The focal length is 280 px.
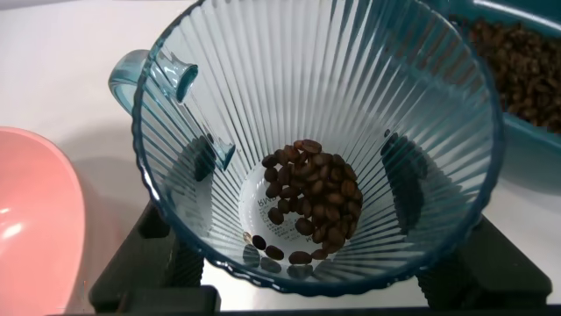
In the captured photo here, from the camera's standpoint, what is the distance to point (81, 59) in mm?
276

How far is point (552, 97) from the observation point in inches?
7.25

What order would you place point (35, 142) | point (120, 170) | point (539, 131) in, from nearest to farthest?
point (539, 131) < point (35, 142) < point (120, 170)

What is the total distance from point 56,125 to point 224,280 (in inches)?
7.81

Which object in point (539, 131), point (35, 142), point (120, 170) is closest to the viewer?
point (539, 131)

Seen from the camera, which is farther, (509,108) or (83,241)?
(509,108)

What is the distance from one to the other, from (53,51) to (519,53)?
16.43 inches

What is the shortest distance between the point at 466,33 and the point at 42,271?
14.03 inches

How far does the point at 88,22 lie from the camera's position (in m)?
0.30

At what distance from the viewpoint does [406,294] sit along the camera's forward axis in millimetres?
158

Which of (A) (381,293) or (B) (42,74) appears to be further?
(B) (42,74)

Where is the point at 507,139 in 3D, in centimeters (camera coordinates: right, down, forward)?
(10.8, -0.8, 13.0)

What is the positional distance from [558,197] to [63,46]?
0.43 m

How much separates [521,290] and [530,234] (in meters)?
0.14

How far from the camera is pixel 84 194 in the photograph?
0.13 meters

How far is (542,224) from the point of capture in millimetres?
169

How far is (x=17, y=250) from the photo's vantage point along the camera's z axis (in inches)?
7.23

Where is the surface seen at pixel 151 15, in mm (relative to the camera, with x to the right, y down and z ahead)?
(-132, -151, 299)

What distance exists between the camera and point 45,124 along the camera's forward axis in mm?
241

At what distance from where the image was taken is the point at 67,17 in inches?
12.18

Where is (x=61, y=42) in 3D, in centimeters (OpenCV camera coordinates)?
(-22.1, -11.9, 29.1)
